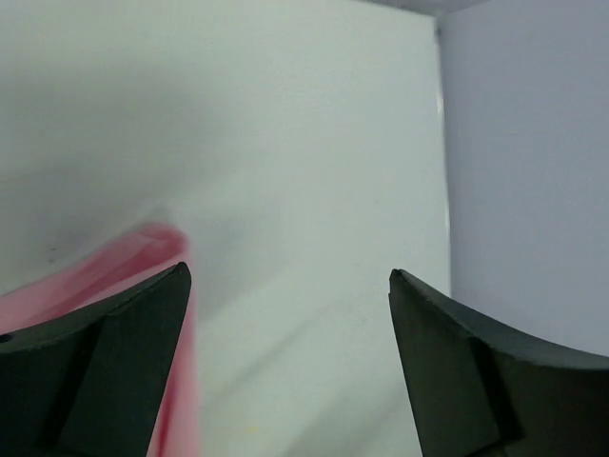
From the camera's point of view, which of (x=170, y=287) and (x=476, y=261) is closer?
(x=170, y=287)

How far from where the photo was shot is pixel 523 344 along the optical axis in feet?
0.25

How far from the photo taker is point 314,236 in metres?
0.33

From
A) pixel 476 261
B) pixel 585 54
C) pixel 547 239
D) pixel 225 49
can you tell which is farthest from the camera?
pixel 476 261

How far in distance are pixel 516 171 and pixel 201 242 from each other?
0.53 m

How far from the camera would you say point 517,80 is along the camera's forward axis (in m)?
0.54

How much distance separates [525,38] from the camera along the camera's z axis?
20.24 inches

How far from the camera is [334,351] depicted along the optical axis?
365mm

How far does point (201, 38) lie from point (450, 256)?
50.9 centimetres

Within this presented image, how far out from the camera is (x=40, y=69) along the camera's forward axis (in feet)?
0.56

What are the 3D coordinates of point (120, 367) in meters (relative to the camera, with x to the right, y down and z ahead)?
(-0.047, 0.035, 0.095)

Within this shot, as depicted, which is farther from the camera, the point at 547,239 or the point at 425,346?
the point at 547,239

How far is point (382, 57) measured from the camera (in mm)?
399

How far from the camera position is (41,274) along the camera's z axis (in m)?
0.17

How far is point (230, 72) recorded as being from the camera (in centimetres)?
25.0

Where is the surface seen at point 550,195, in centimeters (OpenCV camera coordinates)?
(37.5, -5.3, 55.8)

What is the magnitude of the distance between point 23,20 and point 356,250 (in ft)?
1.00

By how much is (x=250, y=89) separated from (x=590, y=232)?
1.795ft

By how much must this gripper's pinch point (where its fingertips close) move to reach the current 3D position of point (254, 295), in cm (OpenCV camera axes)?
(-3.0, 3.1, 12.9)

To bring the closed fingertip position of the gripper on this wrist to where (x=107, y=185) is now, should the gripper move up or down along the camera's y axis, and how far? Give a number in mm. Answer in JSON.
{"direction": "up", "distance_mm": 42}

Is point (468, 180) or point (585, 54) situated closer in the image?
point (585, 54)

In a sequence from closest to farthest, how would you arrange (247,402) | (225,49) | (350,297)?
(225,49) < (247,402) < (350,297)

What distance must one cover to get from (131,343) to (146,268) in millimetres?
121

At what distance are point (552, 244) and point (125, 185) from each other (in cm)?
61.9

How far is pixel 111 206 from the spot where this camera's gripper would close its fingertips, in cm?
11.1

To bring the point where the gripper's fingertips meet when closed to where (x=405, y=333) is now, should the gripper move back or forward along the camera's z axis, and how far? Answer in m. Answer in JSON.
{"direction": "back", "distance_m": 0.024}

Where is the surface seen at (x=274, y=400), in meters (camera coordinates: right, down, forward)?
(-0.023, 0.139, 0.304)
